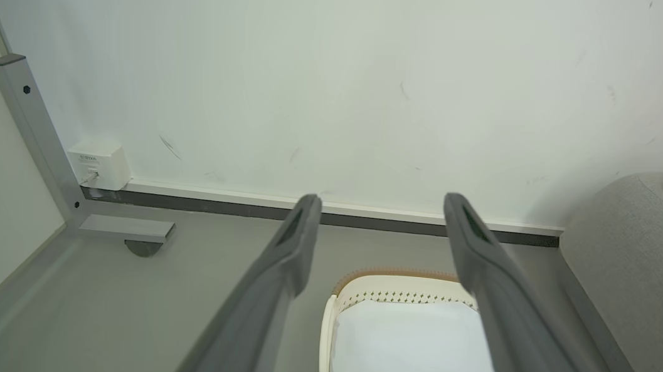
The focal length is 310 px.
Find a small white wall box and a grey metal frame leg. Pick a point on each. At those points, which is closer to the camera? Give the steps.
Small white wall box: pixel (99, 165), depth ≈ 61.2 cm
Grey metal frame leg: pixel (36, 128), depth ≈ 44.9 cm
Comparison: 44.9 < 61.2
Closer: grey metal frame leg
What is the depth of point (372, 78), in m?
0.582
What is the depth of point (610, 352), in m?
0.538
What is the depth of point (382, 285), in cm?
52.0
